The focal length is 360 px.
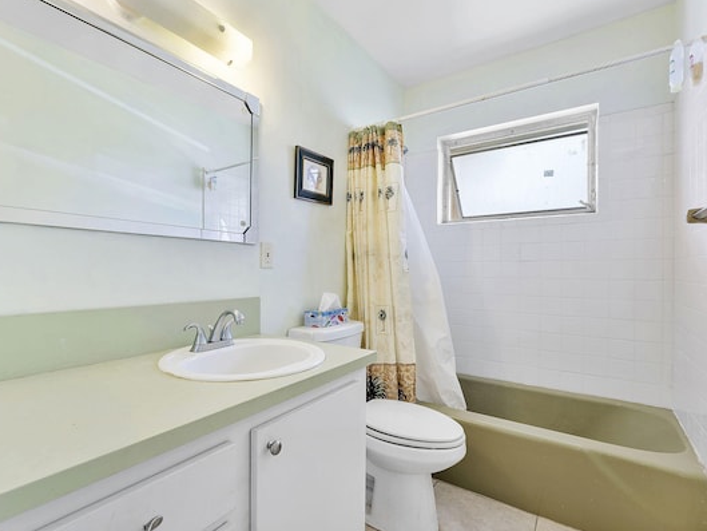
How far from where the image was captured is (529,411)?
2.22 metres

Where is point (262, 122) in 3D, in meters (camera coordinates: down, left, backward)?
(-0.63, 0.41, -1.54)

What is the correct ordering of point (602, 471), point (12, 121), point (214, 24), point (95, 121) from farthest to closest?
point (602, 471) > point (214, 24) > point (95, 121) > point (12, 121)

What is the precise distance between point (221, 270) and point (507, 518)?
1.60 m

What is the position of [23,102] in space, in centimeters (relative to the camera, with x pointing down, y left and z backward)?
(-43, 87, -86)

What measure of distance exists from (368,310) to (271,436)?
117 centimetres

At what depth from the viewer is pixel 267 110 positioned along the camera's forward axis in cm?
157

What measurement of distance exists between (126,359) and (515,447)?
1.62 metres

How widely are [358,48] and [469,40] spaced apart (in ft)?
2.14

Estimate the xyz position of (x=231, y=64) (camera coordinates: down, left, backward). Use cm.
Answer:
(-81, 50, -139)

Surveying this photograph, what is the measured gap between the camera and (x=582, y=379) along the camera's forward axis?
2.14m

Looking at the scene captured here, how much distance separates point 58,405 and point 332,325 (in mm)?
1170

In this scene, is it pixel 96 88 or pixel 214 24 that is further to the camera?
pixel 214 24

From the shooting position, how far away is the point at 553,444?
1.60 meters

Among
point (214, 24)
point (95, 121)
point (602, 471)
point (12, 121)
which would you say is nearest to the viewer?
point (12, 121)

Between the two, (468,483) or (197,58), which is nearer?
(197,58)

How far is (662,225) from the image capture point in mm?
1966

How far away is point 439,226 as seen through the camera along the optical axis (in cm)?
256

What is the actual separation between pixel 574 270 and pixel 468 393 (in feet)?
3.17

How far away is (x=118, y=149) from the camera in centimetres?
105

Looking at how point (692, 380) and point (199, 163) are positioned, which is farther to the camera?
point (692, 380)

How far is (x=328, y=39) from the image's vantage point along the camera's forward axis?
6.34 feet

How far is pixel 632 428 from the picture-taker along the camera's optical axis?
1964mm
